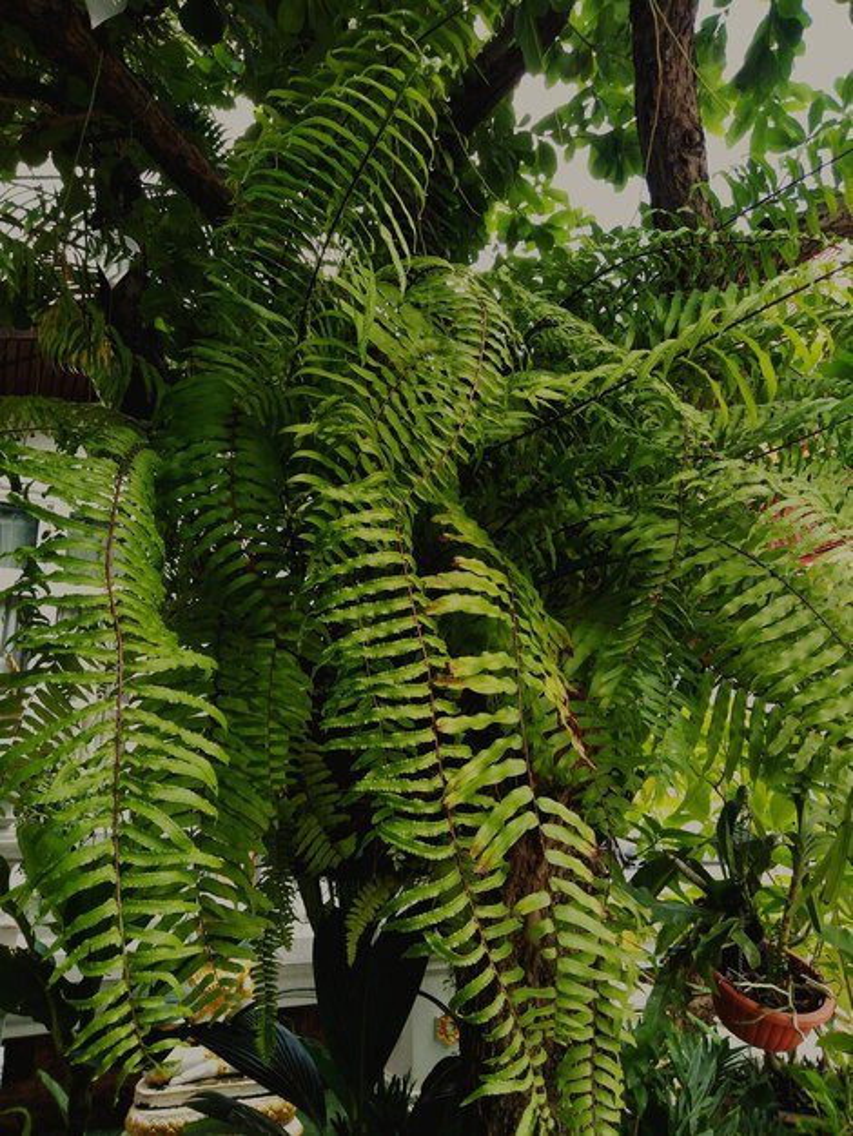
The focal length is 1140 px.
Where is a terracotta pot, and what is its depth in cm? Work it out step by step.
Position in the image: (766, 1018)
Edge pixels: (714, 1008), (828, 1018)
Size in pixels = sqrt((828 - 714)^2 + (1018 - 1008)^2) = 114 px
Real size ≈ 20.3 cm
Distance = focal length * real size / size in pixels = 1140 * 20.3 / 114 = 203.0 cm
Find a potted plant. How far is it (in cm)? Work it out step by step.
Position in the image: (741, 930)
Edge pixels: (721, 812), (784, 1051)
Size in pixels = sqrt((784 - 721)^2 + (1051 - 812)^2) = 247 px
Real size ≈ 46.9 cm
Distance = focal length * real size / size in pixels = 1140 * 46.9 / 247 = 216.5 cm
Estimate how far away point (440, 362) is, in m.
1.34
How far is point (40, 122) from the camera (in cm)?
205.5
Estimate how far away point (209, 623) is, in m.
1.31
